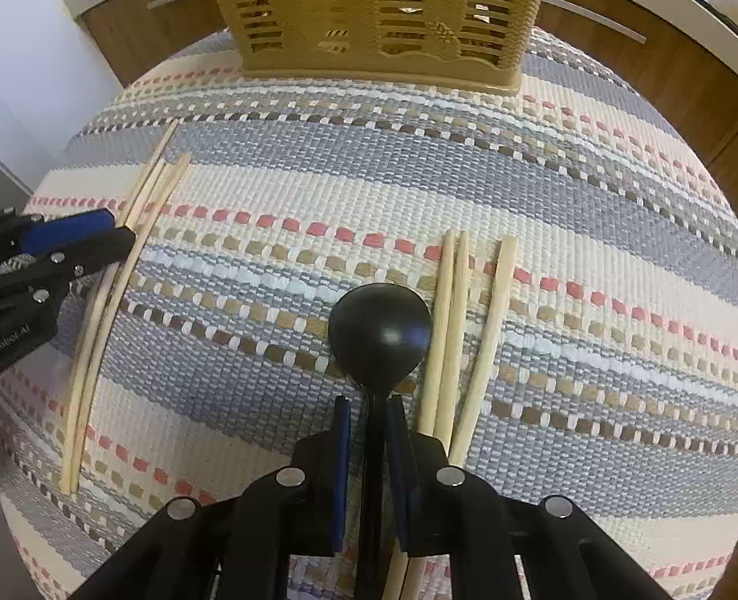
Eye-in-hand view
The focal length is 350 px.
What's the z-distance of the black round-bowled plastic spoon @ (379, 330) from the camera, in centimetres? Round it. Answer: About 13 cm.
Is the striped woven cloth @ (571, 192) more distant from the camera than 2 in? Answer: Yes.
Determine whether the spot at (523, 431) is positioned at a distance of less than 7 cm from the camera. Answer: No.
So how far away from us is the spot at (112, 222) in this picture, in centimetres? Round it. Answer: About 16 cm.
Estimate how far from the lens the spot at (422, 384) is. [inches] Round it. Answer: About 5 in.
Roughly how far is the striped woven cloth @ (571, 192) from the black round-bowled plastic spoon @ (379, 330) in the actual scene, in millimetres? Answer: About 123 mm.
